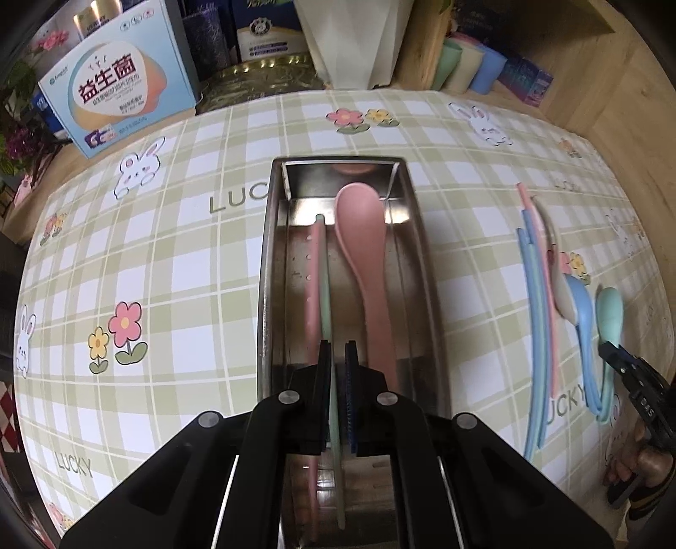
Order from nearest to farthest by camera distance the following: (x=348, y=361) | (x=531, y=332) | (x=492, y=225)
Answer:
(x=348, y=361)
(x=531, y=332)
(x=492, y=225)

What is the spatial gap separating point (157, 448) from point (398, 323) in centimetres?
20.0

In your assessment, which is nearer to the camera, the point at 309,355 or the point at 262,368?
the point at 262,368

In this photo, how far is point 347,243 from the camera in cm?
17.1

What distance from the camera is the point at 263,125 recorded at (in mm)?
247

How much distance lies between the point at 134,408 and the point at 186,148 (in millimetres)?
271

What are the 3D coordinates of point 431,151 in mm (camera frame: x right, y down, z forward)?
(101, -137, 238)

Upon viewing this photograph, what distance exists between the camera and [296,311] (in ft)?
0.55

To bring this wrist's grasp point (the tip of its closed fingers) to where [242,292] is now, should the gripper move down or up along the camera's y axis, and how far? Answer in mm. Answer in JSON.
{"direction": "up", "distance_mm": 27}

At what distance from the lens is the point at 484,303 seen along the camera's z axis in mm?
177

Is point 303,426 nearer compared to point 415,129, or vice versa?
point 303,426

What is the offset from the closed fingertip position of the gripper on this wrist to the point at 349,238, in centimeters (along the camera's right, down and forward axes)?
(0.9, -6.3, 4.2)

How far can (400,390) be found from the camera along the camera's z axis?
0.495ft

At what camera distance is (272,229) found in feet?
0.49

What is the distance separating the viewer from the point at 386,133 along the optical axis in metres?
0.25

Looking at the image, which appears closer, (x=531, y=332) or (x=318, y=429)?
(x=318, y=429)

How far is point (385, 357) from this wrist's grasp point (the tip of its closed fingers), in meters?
0.03

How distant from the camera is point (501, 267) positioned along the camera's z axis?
19.0 cm

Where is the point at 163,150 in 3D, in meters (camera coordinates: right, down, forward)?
(-0.211, -0.158, 0.237)

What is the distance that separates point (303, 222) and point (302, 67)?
1.299 feet

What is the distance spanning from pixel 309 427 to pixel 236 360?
0.10m

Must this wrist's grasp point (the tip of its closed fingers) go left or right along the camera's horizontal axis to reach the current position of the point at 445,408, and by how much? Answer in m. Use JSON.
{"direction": "right", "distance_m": 0.056}

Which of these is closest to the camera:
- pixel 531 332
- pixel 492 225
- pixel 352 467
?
pixel 352 467

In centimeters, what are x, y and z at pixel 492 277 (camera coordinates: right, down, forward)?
(12.8, -0.2, 18.6)

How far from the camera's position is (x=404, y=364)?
6.20 inches

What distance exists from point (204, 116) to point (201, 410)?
0.34 metres

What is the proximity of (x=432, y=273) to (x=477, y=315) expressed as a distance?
67mm
